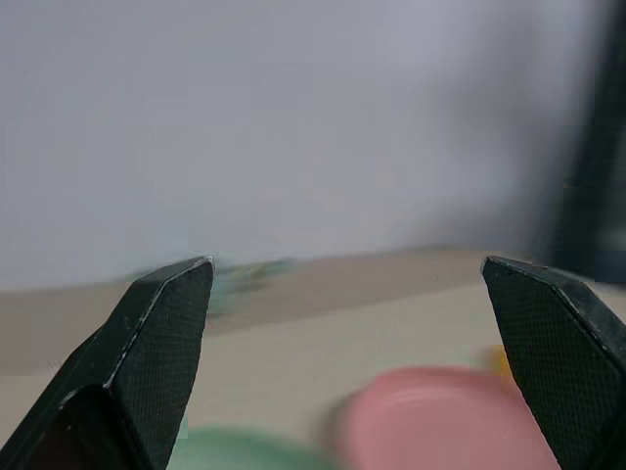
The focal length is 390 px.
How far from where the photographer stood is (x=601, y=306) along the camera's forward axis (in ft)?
0.227

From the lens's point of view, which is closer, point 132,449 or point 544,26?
point 132,449

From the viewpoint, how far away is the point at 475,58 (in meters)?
0.804

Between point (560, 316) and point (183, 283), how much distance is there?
7.4cm

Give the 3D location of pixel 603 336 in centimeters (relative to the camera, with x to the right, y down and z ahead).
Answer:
(4.7, 1.6, 6.2)

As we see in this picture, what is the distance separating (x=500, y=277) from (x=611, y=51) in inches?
46.20

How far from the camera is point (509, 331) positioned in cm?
8.9

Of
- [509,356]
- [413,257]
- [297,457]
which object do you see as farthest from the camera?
[413,257]

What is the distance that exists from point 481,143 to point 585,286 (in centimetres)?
90.5

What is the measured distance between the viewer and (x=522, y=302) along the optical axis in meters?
0.082

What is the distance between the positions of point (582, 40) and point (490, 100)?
0.305m

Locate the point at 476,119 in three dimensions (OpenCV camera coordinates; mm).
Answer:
(363, -260, 852)

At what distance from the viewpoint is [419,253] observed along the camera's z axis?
81.5 cm

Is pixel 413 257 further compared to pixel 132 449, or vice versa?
pixel 413 257

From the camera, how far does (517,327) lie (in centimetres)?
8.5

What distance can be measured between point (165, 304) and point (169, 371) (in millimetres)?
13

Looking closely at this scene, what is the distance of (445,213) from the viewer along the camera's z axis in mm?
894

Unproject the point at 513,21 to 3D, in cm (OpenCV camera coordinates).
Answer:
(43.1, -46.7, 82.4)

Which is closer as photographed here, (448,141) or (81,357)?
(81,357)

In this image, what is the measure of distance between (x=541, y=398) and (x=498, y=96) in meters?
0.942

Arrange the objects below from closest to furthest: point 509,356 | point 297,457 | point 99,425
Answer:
point 99,425
point 509,356
point 297,457

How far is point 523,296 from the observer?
82mm

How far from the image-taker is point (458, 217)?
0.926m
